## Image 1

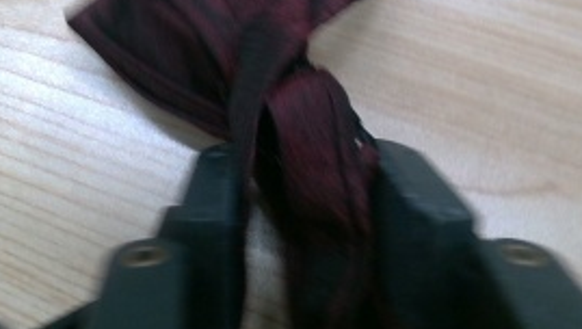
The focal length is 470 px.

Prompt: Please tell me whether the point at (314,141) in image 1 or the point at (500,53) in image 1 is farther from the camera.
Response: The point at (500,53) in image 1

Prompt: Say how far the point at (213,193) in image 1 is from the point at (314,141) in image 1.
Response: ~2.3 cm

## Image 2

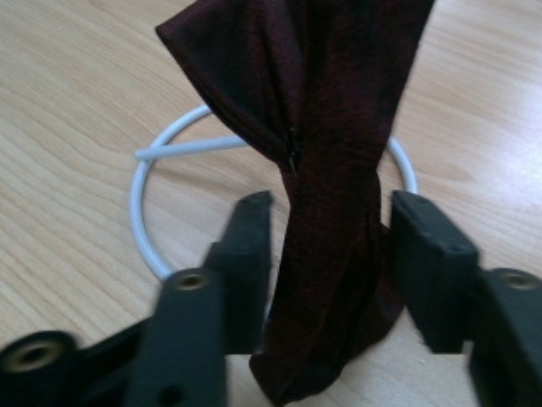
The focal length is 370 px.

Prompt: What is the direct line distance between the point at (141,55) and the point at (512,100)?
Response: ~24.3 cm

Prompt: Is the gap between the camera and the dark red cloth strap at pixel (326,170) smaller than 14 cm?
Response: Yep

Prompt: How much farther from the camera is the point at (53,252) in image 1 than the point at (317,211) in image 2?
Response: 2.5 cm

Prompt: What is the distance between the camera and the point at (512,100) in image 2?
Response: ~21.9 cm

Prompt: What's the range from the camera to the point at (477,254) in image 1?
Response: ~7.1 cm

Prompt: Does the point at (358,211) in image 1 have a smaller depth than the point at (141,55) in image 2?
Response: Yep

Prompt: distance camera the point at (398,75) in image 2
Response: ~6.8 cm

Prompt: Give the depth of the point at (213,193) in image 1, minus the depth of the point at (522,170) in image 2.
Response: -10.6 cm

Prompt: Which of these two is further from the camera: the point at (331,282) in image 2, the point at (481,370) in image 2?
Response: The point at (331,282) in image 2

